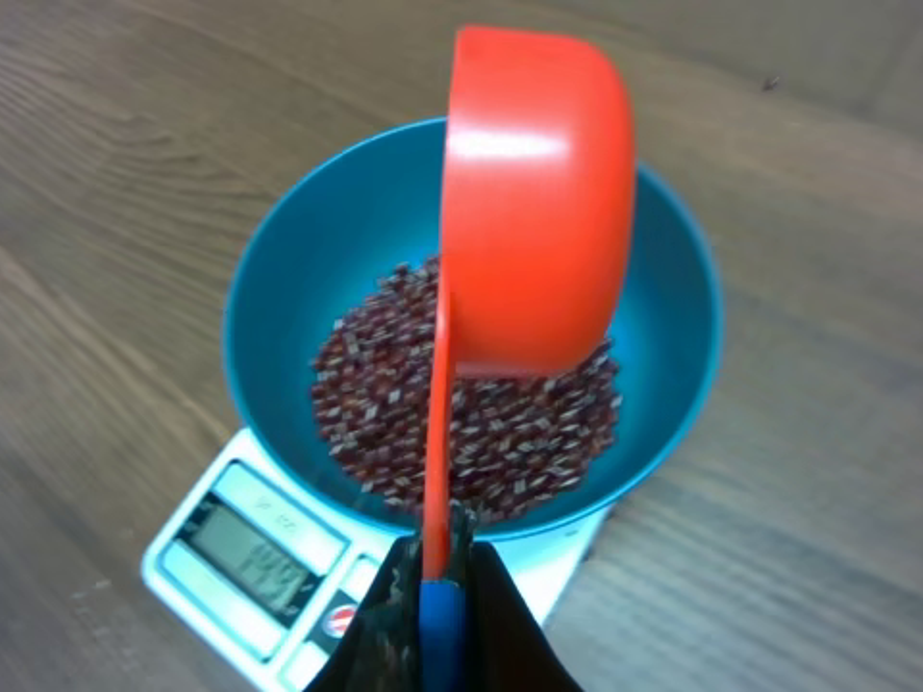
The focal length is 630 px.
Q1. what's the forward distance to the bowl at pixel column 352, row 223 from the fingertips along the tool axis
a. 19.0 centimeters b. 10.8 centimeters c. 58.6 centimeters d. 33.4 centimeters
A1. a

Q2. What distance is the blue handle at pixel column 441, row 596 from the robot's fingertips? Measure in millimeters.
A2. 23 millimeters

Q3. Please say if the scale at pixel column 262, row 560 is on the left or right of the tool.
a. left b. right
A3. a

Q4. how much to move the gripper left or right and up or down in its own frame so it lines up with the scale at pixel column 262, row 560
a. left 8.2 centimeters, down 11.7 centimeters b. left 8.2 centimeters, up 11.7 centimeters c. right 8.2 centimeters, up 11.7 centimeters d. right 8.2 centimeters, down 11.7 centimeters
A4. a

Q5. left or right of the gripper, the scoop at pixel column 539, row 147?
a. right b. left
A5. a

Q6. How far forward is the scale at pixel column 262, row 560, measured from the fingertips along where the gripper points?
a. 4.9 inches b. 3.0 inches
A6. a

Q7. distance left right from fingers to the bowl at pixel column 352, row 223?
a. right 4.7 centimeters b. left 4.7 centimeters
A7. b

